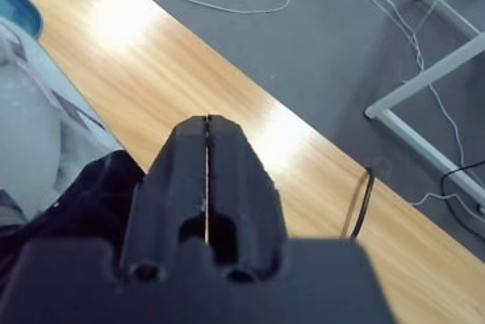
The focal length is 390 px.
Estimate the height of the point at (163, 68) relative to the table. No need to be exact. ~0 cm.
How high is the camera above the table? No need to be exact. ~35 cm.
